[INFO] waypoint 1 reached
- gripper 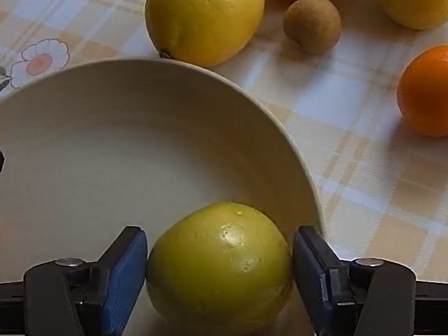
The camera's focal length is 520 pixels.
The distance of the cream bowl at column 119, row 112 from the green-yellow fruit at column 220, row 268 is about 12.9 centimeters.
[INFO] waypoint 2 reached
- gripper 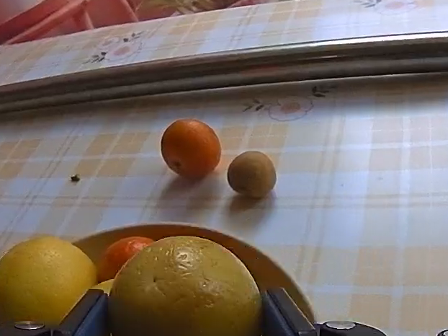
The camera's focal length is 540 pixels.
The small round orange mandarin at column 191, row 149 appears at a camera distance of 32.2 centimeters.
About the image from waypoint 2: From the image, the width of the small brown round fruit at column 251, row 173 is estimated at 2.9 centimeters.
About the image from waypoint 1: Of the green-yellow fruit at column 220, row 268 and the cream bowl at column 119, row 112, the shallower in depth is the green-yellow fruit.
